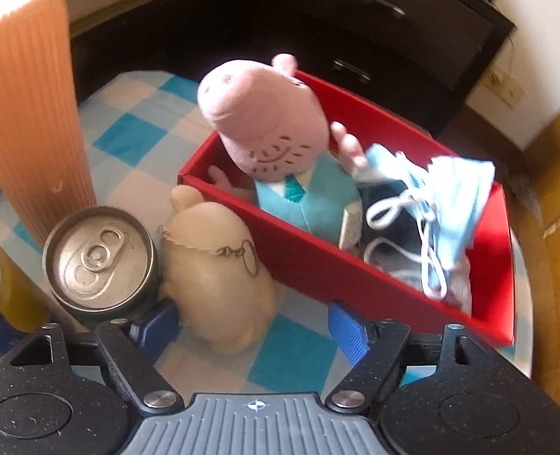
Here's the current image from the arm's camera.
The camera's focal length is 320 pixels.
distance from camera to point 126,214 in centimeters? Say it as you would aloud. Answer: Fourteen centimetres.
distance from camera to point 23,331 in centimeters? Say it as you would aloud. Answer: Ten centimetres.
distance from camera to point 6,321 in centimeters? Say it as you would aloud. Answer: Nine centimetres.
